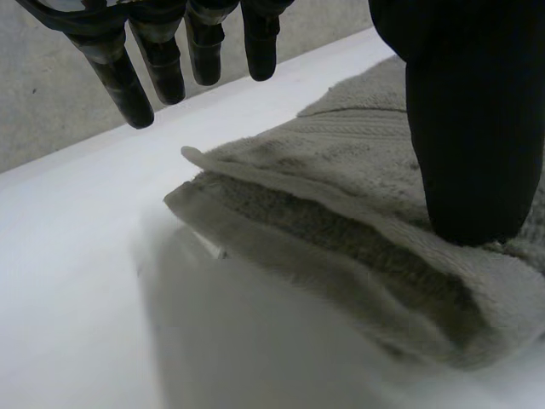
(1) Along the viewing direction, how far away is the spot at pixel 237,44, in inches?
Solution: 26.6 inches, roughly.
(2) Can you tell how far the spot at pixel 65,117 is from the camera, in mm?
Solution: Roughly 579 millimeters from the viewpoint.
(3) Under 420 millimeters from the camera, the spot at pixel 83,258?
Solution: yes
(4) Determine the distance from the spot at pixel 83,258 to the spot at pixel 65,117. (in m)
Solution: They're about 0.364 meters apart.
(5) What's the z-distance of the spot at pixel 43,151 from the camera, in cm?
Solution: Close to 57.9 centimeters.
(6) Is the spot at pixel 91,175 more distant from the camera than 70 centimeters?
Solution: no
